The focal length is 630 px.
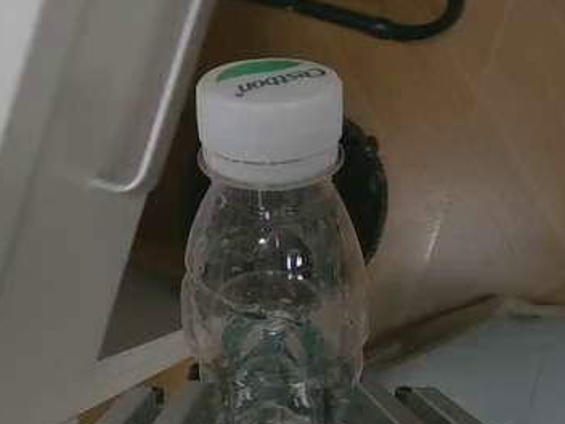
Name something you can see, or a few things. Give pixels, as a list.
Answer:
- small clear bottle (270, 260)
- drawer handle (174, 85)

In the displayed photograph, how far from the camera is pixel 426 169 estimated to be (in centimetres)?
100.6

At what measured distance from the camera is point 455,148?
99.7 centimetres

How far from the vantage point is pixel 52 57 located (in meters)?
0.25

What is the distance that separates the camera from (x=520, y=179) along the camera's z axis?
3.202ft

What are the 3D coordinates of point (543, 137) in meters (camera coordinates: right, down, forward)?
(0.389, -0.111, 0.970)

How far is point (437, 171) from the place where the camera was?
100.3cm

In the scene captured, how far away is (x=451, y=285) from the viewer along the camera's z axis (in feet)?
3.28

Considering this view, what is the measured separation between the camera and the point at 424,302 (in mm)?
1006

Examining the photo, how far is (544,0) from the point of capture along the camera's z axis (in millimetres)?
969
